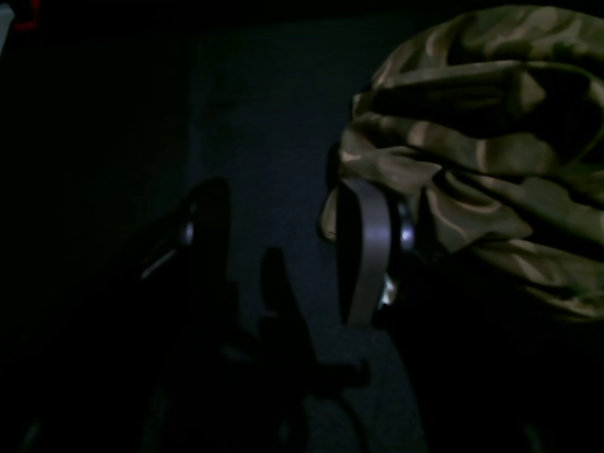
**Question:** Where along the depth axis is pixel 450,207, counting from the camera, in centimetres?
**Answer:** 21.2 centimetres

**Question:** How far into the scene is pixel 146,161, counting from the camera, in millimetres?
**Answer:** 318 millimetres

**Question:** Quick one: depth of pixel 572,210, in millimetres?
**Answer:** 188 millimetres

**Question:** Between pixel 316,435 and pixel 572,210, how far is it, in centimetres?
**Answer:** 19.7 centimetres

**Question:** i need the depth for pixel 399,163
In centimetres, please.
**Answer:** 22.4 centimetres

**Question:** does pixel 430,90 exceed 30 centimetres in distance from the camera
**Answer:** No

